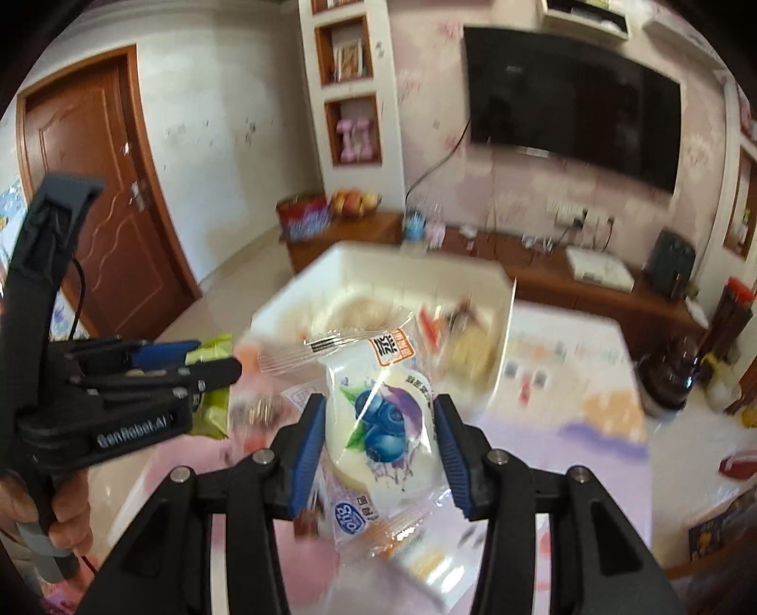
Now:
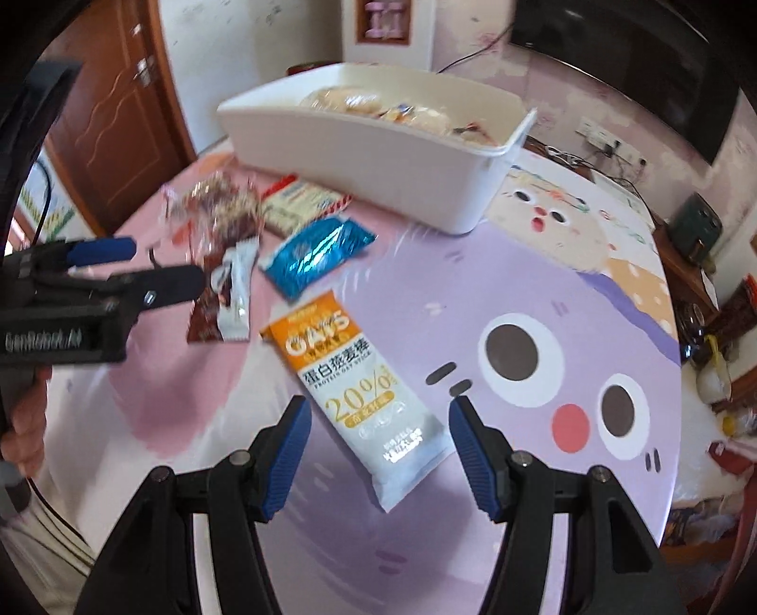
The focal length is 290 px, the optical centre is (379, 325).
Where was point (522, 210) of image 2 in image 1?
[511, 384]
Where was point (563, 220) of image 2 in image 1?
[546, 378]
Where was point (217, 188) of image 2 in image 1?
[273, 408]
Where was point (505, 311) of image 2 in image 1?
hidden
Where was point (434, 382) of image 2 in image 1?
[464, 542]
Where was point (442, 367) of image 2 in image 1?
[467, 532]
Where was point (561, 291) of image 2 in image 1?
[543, 453]
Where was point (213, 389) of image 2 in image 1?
[326, 568]
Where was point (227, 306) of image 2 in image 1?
[323, 518]
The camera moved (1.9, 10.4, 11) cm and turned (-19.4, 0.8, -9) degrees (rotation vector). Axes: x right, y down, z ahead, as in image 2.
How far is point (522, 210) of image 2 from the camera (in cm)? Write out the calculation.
Match in image 1: (511, 384)
Lens distortion: too large to triangulate
Depth ≈ 25.0 cm
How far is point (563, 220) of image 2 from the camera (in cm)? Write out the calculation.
Match in image 1: (546, 378)
Lens distortion: too large to triangulate
Depth ≈ 24.8 cm
